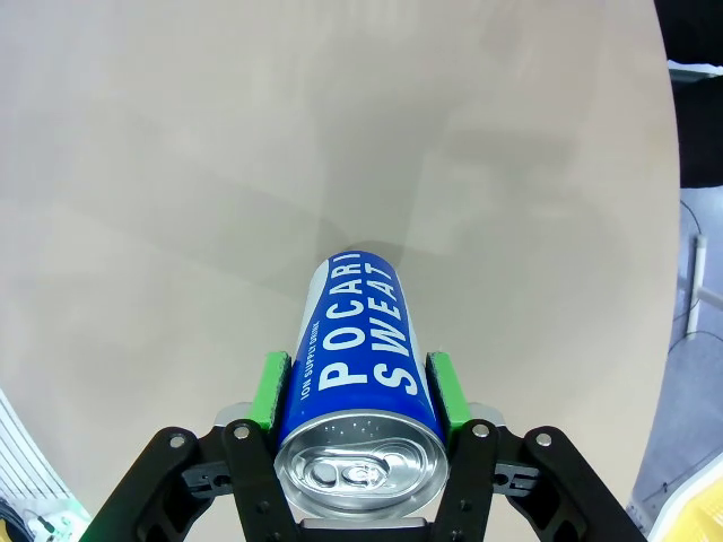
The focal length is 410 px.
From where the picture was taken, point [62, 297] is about 224 mm away.
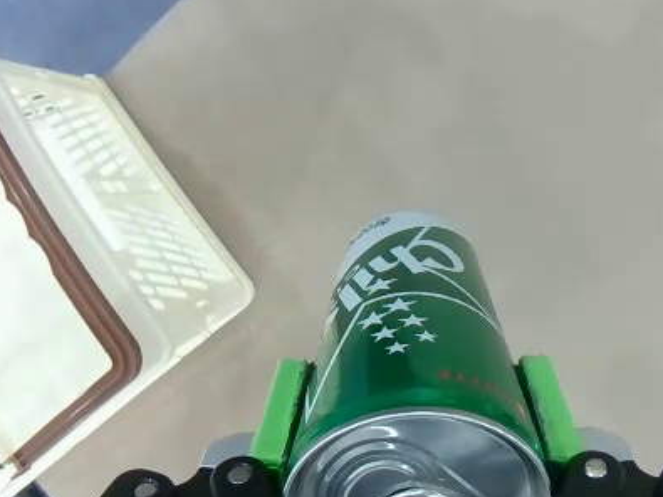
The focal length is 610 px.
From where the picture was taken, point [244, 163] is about 499 mm away.
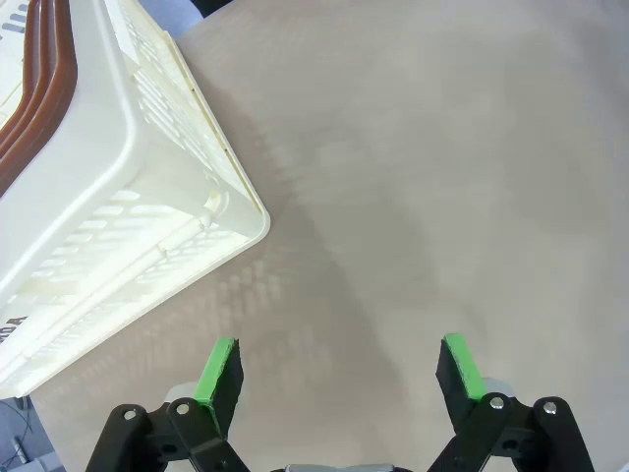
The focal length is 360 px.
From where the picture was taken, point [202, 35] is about 306 mm away.
